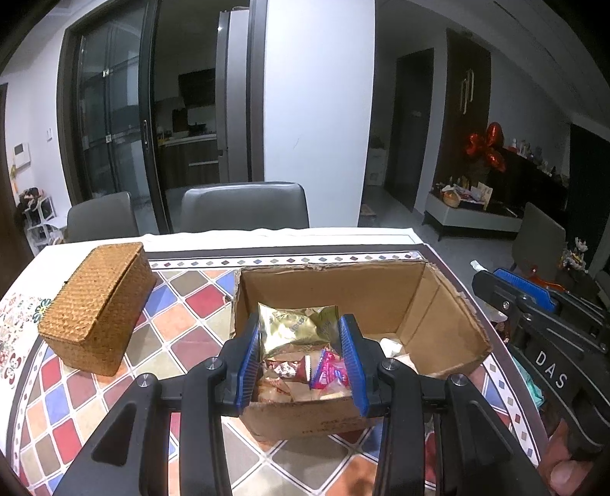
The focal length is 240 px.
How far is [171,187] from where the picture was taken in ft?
9.877

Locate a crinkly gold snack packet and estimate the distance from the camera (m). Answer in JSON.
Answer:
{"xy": [297, 325], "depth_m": 0.110}

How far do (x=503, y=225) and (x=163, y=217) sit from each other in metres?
3.387

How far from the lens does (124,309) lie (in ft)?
0.976

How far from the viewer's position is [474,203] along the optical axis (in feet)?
6.261

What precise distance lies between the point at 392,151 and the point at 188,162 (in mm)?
2908

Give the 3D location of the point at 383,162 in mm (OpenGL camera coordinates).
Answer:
(1166, 1285, -3222)

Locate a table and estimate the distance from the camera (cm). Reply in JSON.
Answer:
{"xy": [181, 306], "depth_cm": 37.8}

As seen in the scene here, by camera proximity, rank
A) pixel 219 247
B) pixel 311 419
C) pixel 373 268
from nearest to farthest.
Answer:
pixel 311 419 < pixel 373 268 < pixel 219 247

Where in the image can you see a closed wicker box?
(99, 310)

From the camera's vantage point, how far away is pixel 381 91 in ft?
9.063

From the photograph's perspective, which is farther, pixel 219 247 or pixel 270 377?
pixel 219 247

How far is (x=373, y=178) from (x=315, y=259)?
320.7 cm

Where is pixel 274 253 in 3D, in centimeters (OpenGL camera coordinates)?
(-7.0, -1.3, -53.6)

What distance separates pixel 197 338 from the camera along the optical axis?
32.6 cm

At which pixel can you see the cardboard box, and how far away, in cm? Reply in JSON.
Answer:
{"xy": [439, 306], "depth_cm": 24.4}

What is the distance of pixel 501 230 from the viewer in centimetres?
210.3

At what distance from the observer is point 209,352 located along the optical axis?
0.306 m

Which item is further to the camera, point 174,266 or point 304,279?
point 174,266

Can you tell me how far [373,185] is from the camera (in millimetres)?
3437

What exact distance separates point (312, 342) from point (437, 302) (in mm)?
212
